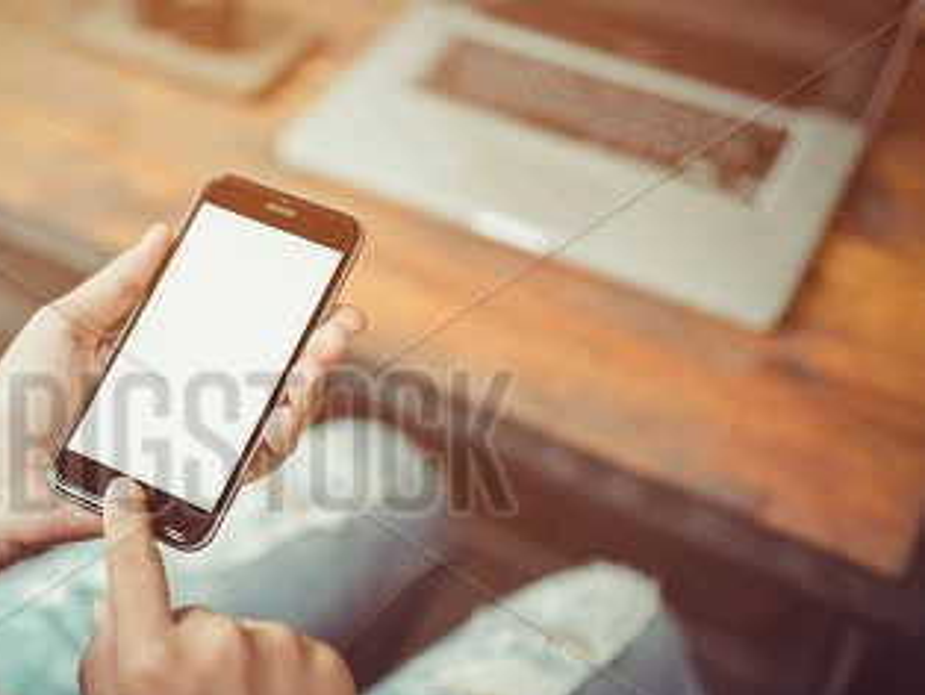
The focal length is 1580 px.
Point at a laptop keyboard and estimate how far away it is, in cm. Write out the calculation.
Pixel: (611, 116)
Opposite edges: (434, 63), (773, 163)
Span in the image = sqrt((773 - 434)^2 + (163 - 63)^2) = 353 px
Real span ≈ 26.0 cm
Distance = focal length * real span / span in the image = 1580 * 26.0 / 353 = 116.4 cm
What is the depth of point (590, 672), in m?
1.009
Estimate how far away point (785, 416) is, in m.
1.025
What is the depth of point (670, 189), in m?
1.113
